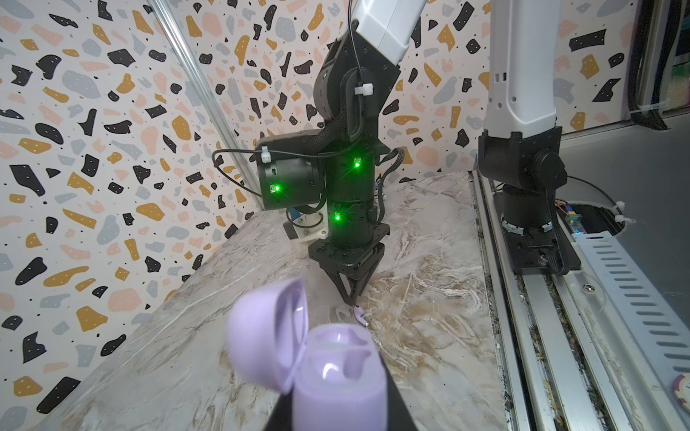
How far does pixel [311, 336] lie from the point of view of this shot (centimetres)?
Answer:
Pixel [311, 336] sits about 8.3 centimetres away.
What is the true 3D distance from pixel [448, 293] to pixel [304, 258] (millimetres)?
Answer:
About 308 millimetres apart.
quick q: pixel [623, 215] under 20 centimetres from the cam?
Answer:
No
